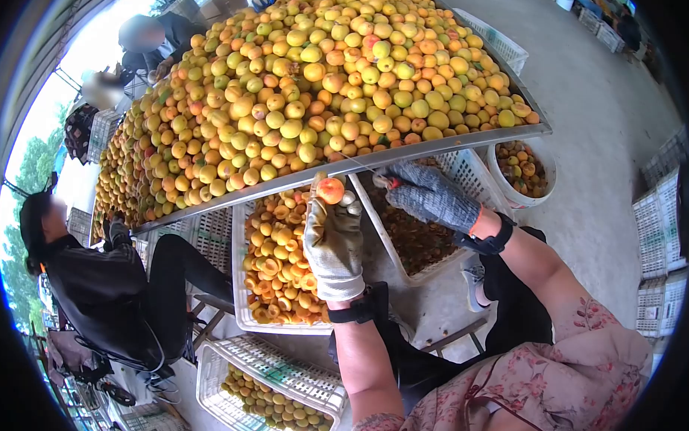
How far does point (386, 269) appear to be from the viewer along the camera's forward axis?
2.637ft

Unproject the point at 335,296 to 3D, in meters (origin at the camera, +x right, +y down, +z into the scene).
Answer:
(-0.013, 0.110, 0.297)

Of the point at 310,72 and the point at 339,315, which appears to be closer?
the point at 339,315

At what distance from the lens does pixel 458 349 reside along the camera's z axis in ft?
2.10

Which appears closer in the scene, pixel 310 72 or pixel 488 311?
pixel 310 72

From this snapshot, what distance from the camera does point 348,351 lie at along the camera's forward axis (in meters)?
0.29

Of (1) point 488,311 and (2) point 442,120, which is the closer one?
(2) point 442,120

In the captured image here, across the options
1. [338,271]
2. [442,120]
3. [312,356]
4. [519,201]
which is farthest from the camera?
[312,356]

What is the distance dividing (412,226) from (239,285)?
599 millimetres

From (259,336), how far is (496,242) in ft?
2.89

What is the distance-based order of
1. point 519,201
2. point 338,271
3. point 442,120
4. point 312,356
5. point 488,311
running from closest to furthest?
point 338,271 < point 442,120 < point 519,201 < point 488,311 < point 312,356

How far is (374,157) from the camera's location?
1.353 feet

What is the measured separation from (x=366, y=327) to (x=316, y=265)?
0.12 m

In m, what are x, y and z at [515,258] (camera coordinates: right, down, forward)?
(0.241, 0.063, 0.254)

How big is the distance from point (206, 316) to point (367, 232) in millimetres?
842

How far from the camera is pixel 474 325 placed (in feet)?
2.13

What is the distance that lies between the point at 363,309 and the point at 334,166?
0.864 ft

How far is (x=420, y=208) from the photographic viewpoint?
259mm

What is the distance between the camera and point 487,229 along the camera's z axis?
0.25m

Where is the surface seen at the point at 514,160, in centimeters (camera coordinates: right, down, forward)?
(53.7, -16.7, 56.2)

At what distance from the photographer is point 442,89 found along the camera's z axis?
1.393 feet

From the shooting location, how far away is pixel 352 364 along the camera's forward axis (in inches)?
11.31

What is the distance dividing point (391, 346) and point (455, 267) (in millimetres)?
494
